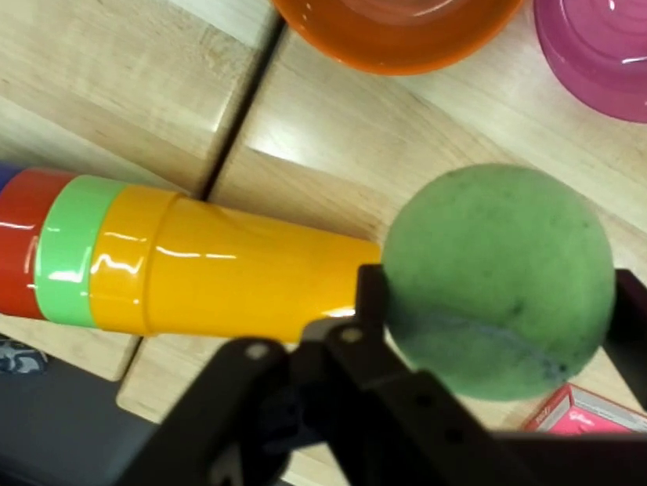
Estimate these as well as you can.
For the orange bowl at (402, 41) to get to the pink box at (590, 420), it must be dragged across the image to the right.
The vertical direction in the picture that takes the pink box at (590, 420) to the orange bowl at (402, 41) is up.
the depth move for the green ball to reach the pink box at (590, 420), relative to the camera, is farther
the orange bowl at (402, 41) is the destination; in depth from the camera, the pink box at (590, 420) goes closer
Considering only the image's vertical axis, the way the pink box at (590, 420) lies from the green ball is down.
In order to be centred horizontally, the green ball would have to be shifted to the left.
